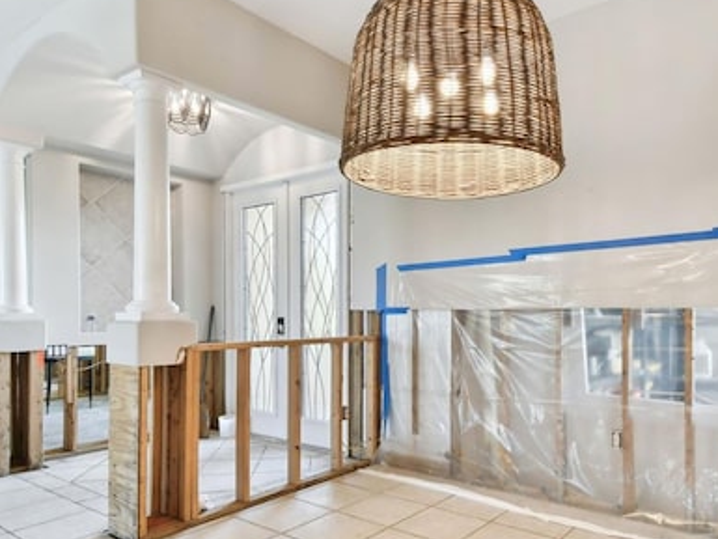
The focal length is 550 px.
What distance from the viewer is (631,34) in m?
3.07

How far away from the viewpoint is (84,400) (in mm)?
7119

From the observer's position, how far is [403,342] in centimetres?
398

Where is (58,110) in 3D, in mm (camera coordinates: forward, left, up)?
(4412, 2202, 1157)

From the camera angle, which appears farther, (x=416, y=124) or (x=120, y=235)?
(x=120, y=235)

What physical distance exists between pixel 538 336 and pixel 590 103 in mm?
1429

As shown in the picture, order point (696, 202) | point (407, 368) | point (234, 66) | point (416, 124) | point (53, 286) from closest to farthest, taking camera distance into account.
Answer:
point (416, 124)
point (696, 202)
point (234, 66)
point (407, 368)
point (53, 286)

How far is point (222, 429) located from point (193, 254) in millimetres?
1745

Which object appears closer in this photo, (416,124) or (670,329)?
(416,124)

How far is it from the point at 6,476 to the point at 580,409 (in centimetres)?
397

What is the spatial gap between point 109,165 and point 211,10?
8.24ft

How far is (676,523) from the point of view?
2667mm

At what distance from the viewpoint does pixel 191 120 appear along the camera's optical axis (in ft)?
12.6

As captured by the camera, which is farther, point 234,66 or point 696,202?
point 234,66

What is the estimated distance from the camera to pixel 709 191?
2.70 meters

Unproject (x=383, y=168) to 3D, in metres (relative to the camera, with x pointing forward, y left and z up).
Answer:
(2.00, -0.10, 0.36)

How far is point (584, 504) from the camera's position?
3.00 meters

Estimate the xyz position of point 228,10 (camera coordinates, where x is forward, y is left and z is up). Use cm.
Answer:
(334, 73, 147)

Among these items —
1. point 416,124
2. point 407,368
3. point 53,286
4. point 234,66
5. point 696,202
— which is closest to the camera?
point 416,124

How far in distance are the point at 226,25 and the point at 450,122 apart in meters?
2.32

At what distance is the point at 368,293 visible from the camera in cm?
425

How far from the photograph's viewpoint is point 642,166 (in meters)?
2.94

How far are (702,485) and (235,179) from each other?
4586 mm
